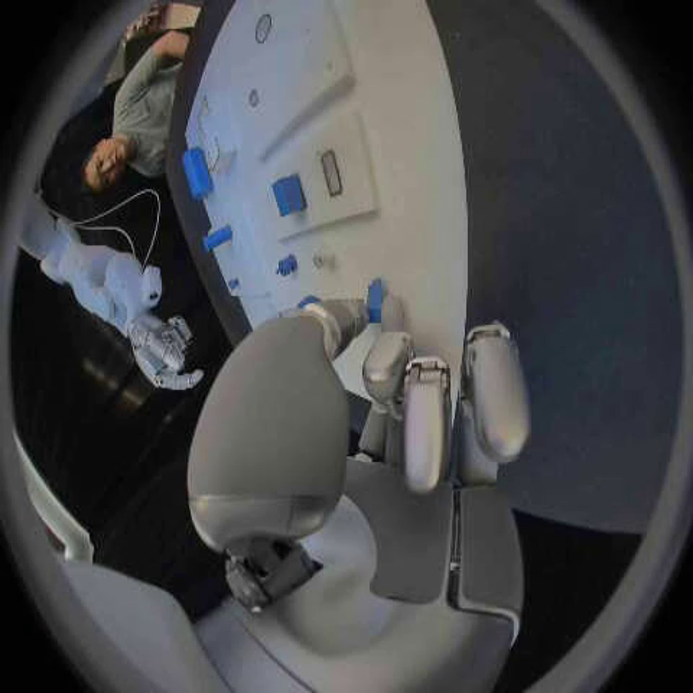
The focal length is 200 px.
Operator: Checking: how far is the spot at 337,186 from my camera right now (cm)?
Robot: About 11.2 centimeters.
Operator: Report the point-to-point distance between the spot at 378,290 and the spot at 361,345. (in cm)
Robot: About 6.6 centimeters.
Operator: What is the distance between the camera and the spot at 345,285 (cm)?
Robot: About 16.5 centimeters.
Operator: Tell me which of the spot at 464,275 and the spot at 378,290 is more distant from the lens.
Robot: The spot at 378,290.
